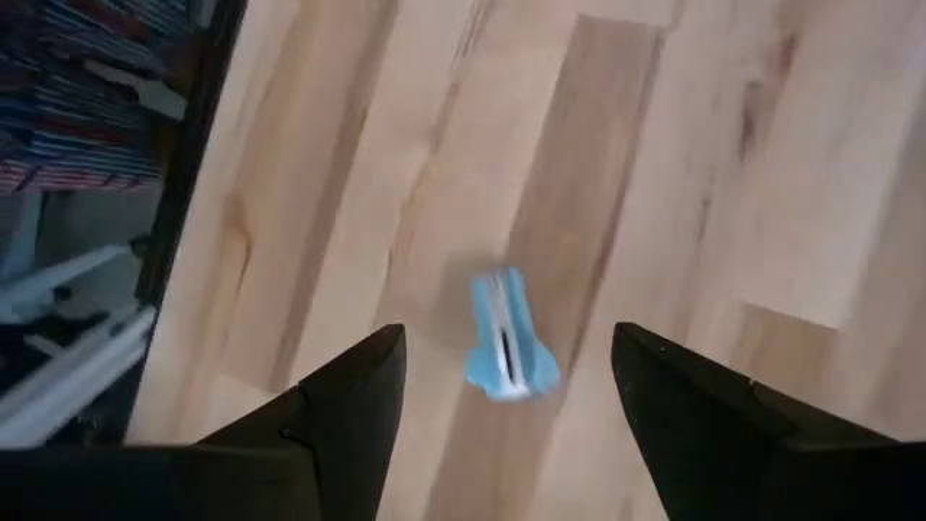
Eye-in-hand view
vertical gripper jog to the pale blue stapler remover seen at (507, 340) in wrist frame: Down by 0.046 m
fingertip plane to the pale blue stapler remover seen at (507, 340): 0.078 m
